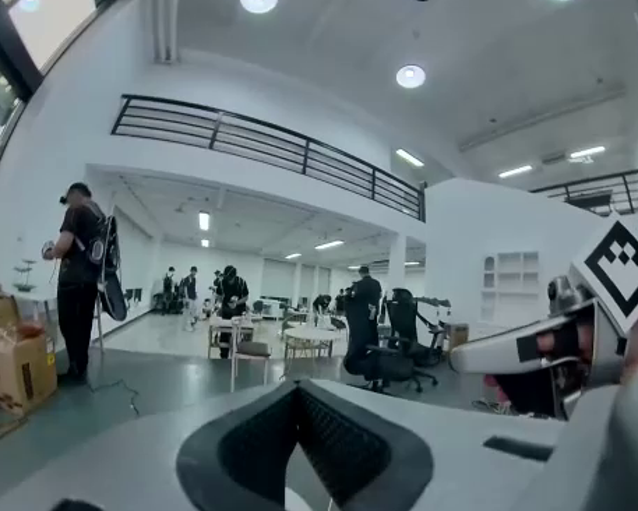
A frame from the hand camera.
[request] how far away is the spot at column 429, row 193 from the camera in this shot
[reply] About 489.3 cm
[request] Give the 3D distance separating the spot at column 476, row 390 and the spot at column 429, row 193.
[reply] About 429.3 cm
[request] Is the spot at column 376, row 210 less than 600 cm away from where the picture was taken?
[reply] Yes
